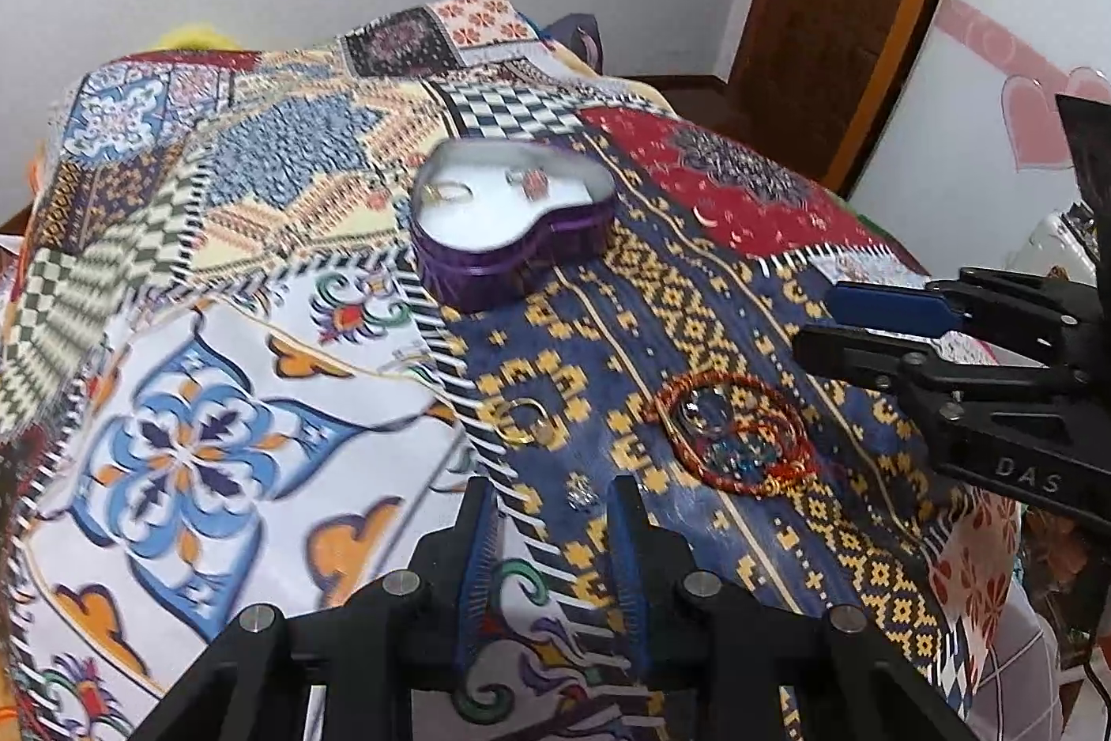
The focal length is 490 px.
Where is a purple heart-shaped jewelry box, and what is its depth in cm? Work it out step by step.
Location: (510, 231)
Endpoints: (412, 223), (608, 232)
Apparent size = √((608 − 412)² + (232 − 223)²) = 196 px
Real size ≈ 9.0 cm
Distance from the camera = focal length × real size / apparent size = 490 × 9.0 / 196 = 22.5 cm
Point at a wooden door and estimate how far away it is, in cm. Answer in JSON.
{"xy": [854, 2], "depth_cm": 111.6}
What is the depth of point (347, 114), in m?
0.277
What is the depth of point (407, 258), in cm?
22.7
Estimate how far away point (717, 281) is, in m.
0.214
